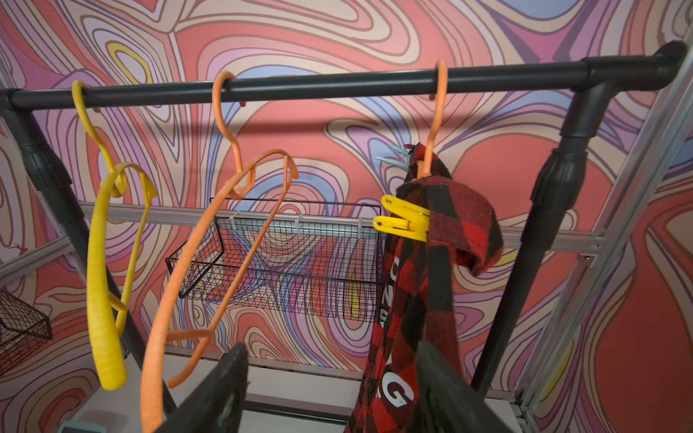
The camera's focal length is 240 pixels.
**Estimate how far the yellow clothespin sits to the left or right of the gripper tips.
A: 4.3 cm right B: 4.3 cm left**
A

**Sideways, where's the rail compared to the fingertips?**
0.3 cm left

